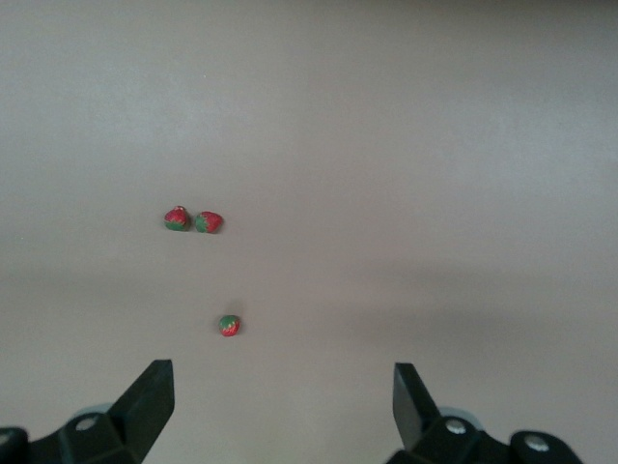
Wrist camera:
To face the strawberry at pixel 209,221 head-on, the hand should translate 0.139 m left and 0.031 m up.
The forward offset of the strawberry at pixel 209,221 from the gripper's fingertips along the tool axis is 0.403 m.
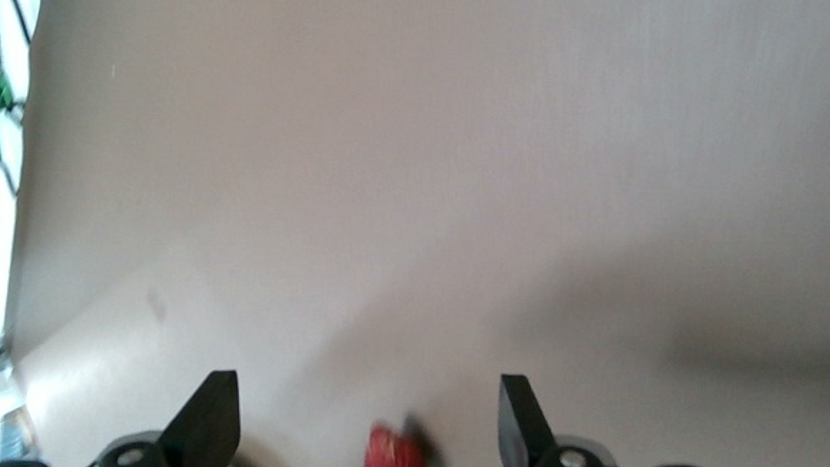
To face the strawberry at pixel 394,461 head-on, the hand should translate 0.005 m right and 0.077 m down.
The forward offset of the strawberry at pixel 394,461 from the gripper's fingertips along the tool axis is 0.087 m.
